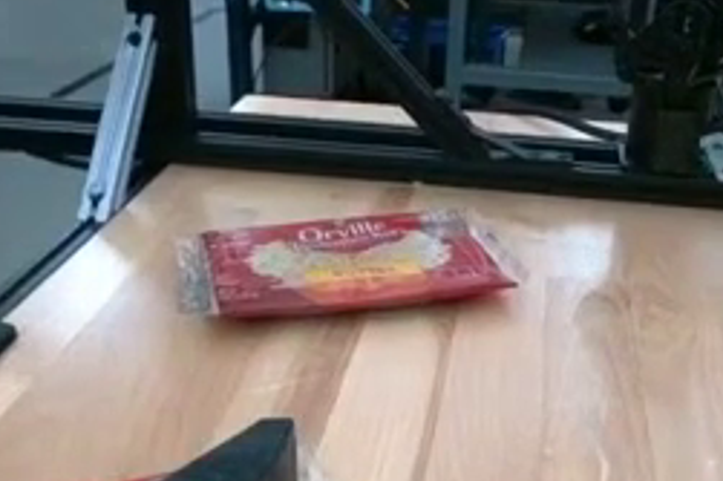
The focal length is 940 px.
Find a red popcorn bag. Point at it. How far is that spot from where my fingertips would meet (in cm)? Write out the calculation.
Where the fingertips would meet: at (516, 451), depth ~ 10.9 cm
Red popcorn bag: at (416, 257), depth ~ 51.4 cm
Ahead = object depth - fingertip depth = 51.4 - 10.9 = 40.5 cm
Right of the fingertips ~ -1.6 cm
Down from the fingertips ~ -3.7 cm
Distance = sqrt(ahead**2 + right**2 + down**2) = sqrt(40.5**2 + (-1.6)**2 + (-3.7)**2) = 40.7 cm
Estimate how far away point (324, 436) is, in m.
0.39
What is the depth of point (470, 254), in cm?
52.4
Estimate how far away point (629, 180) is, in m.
0.64
